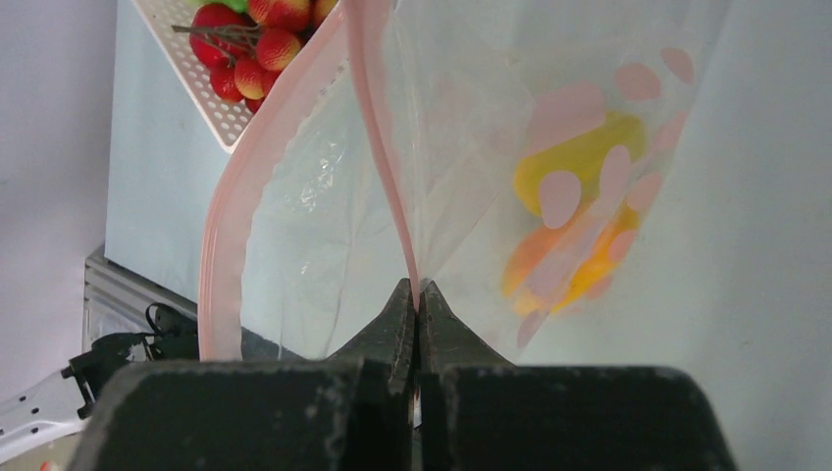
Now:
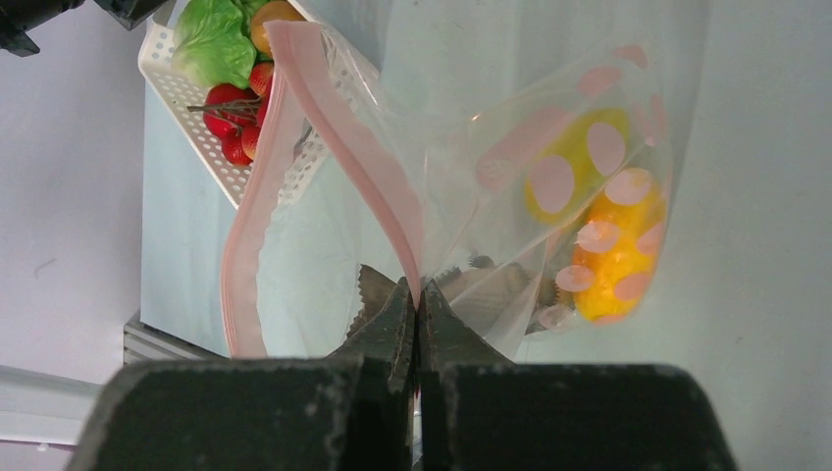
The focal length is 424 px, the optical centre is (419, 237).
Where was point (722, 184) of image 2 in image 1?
[758, 188]
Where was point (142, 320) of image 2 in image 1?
[106, 255]
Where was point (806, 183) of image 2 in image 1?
out of view
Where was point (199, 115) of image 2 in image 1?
[185, 37]
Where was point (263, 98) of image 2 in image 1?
[262, 27]
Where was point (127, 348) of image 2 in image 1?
[88, 283]
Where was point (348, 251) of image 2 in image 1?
[343, 209]
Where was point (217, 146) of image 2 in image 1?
[204, 76]
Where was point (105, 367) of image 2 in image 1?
[64, 301]
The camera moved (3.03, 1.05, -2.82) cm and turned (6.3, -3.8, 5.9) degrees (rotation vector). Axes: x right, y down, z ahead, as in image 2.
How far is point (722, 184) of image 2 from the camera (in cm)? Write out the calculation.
Same point in image 1: (758, 188)
Lens distortion: small
With the camera's turn undone = (758, 188) rotated by (-6.3, 3.8, -5.9) degrees = (797, 196)
Disparity in x = 797 - 722 = 75 px
Pixels from centre = 797 - 419 = 378 px
Depth = (focal length * move right - pixels from centre * move ahead) / disparity = (424 * 3.03 - 378 * (-2.82)) / 75 = (1284.72 - (-1065.96)) / 75 = 2350.68 / 75 = 31.3 cm
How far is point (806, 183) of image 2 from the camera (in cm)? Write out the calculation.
Same point in image 1: out of view, so can't triangulate
Estimated depth: about 28.4 cm
